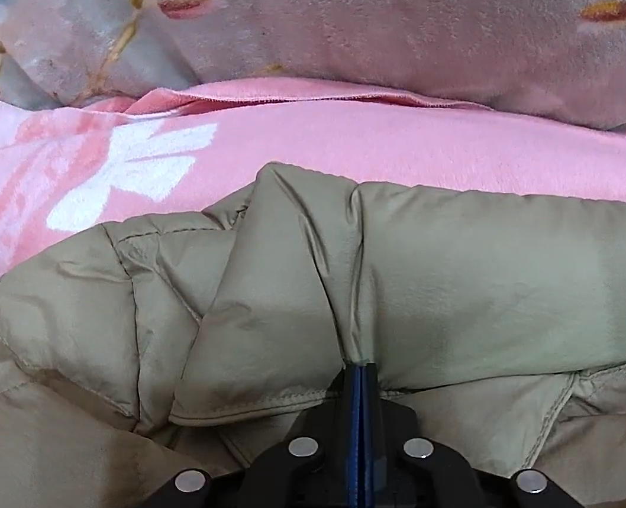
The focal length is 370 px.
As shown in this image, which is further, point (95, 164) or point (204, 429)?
point (95, 164)

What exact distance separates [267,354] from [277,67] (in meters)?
0.208

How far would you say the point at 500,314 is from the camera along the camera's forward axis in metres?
0.091

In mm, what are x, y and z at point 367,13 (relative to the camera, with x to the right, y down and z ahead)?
(27, -142, 179)

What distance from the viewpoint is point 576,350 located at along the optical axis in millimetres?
85

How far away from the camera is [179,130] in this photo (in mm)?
215

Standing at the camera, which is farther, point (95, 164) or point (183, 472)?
point (95, 164)

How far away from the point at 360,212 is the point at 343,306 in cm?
3.0

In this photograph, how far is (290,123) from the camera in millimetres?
208

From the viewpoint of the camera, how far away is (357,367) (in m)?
0.105

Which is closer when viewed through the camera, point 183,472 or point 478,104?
point 183,472

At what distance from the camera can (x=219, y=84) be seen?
23.6 cm

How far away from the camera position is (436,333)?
9.8 cm

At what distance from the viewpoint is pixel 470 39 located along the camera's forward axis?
17.9 centimetres

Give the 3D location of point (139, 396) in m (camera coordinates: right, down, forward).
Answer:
(-0.054, 0.041, 0.095)

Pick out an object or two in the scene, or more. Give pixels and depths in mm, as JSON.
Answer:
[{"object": "khaki quilted puffer jacket", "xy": [478, 278], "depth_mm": 95}, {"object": "pink blanket", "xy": [360, 136], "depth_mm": 195}]

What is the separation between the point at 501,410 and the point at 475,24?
0.202 metres
